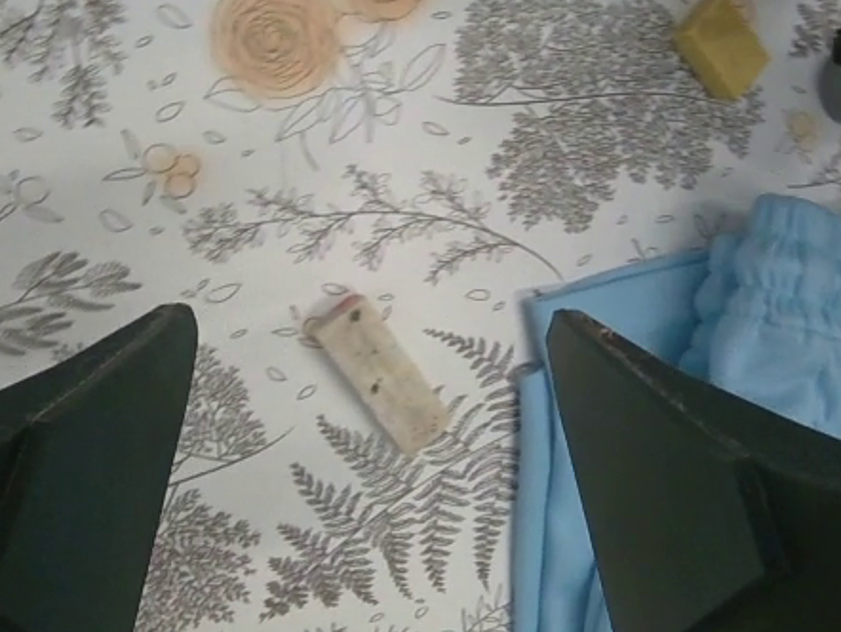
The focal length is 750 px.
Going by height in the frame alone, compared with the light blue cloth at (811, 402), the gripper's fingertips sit higher.
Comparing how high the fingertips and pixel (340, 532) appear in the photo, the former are higher.
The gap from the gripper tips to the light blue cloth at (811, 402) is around 18 cm.
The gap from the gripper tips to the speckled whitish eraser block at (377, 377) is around 9 cm.
